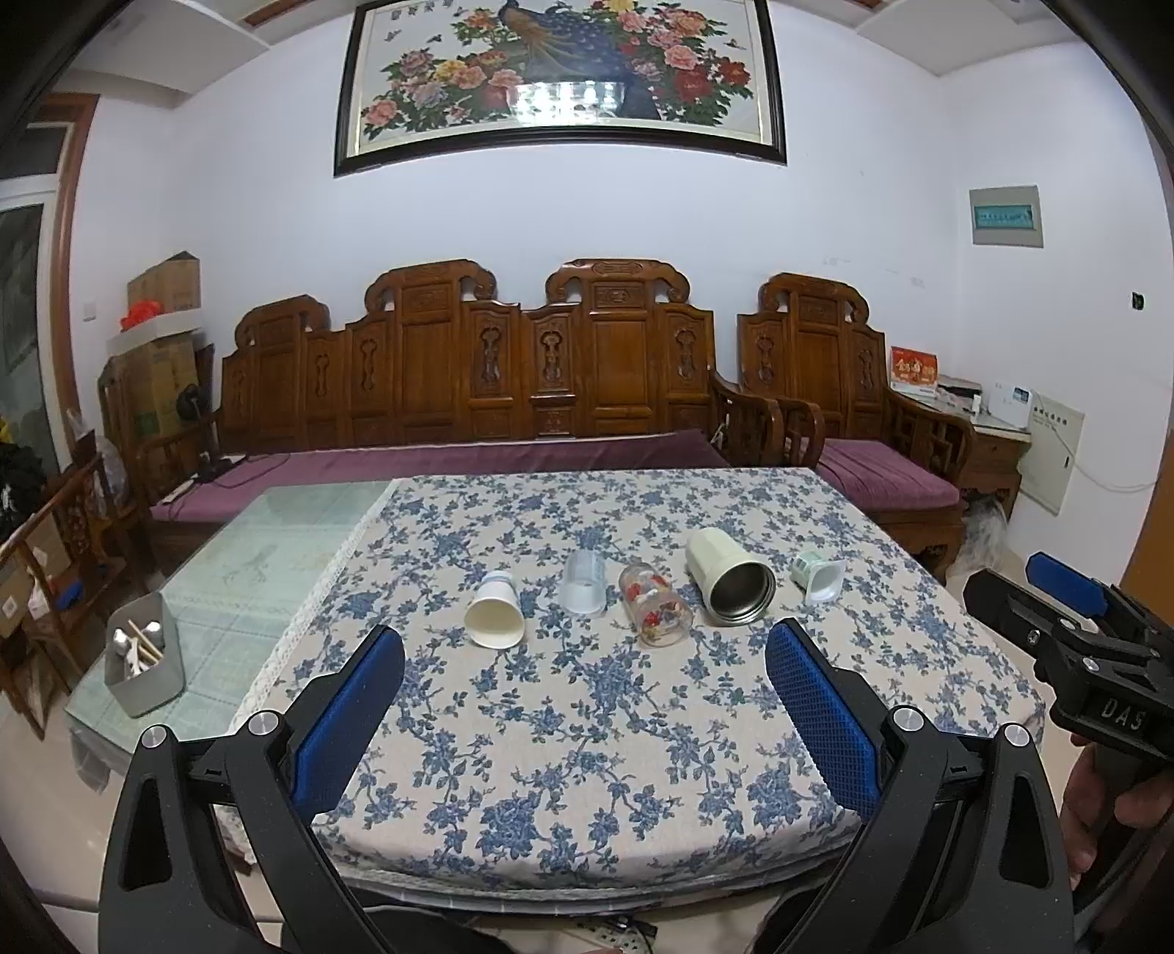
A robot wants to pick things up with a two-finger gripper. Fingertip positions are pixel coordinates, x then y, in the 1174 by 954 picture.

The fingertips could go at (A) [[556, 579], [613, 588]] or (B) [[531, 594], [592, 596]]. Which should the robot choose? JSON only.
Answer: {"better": "A", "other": "finger_hits_object"}

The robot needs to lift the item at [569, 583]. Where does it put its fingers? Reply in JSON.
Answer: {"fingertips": [[554, 584], [612, 583]]}

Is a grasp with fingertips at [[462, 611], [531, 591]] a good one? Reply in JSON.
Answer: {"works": true}

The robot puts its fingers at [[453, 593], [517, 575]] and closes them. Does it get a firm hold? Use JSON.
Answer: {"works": false, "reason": "slips"}

